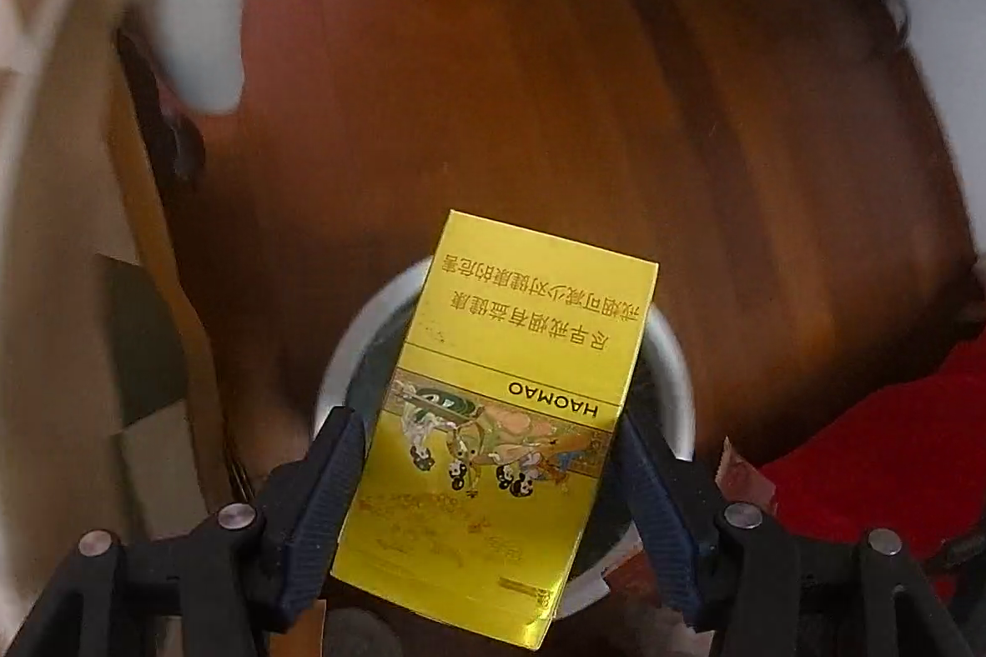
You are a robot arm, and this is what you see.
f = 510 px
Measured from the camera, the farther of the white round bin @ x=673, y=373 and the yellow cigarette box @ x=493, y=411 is the white round bin.
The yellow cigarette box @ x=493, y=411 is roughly 5.3 cm across.
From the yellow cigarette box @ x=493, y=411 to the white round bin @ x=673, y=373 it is 25.1 cm.
